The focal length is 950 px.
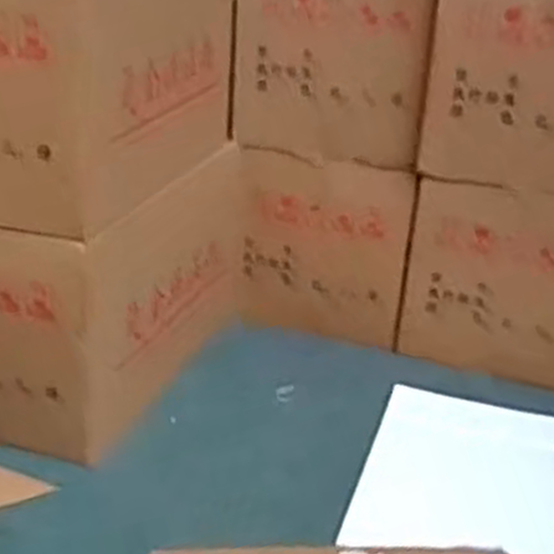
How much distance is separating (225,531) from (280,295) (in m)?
0.711

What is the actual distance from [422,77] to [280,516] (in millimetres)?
849

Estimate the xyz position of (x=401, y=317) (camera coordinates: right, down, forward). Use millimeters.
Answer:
(256, 84, 1984)

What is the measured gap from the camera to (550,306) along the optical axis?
1.843 meters

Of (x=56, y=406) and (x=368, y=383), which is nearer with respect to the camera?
(x=56, y=406)

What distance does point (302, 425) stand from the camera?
1.717 metres

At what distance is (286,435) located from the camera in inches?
66.25

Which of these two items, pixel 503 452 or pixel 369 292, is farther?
pixel 369 292

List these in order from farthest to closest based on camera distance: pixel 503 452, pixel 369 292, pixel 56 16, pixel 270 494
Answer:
pixel 369 292 > pixel 503 452 > pixel 270 494 > pixel 56 16

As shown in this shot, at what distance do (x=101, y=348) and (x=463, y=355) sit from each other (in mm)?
782

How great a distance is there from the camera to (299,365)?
6.252ft

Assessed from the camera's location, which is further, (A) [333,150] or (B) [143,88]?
(A) [333,150]

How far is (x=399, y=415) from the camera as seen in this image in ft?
5.831

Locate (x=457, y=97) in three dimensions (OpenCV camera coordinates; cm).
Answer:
(32.6, -32.4, 176.3)

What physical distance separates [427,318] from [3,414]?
0.870m

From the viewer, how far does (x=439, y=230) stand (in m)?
1.882

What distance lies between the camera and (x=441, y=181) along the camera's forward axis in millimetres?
1841

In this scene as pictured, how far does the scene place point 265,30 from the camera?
1860 mm

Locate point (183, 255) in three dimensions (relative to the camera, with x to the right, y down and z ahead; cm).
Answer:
(-17.7, -4.1, 179.9)

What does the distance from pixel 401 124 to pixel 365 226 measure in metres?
0.223

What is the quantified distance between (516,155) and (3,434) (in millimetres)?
1034

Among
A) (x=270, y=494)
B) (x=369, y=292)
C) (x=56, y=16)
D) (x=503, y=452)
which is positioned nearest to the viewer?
(x=56, y=16)

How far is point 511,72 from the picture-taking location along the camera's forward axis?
1.709 metres
